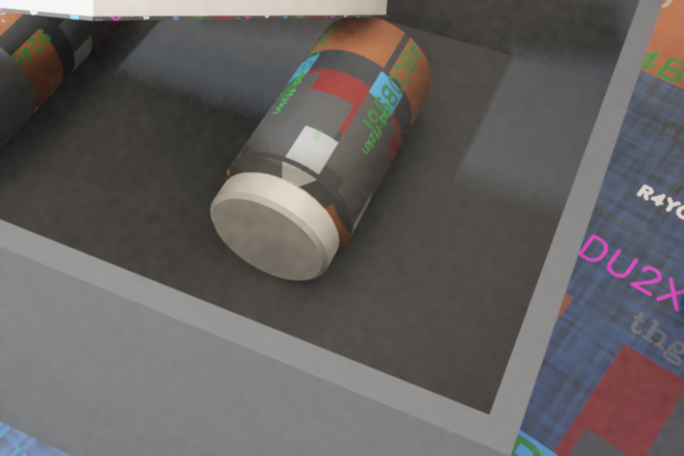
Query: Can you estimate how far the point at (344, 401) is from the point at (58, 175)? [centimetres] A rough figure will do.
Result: They're about 29 centimetres apart.
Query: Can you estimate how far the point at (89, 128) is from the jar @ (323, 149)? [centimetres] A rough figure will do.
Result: They're about 16 centimetres apart.
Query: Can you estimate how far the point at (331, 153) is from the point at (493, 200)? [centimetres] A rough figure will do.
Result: They're about 10 centimetres apart.
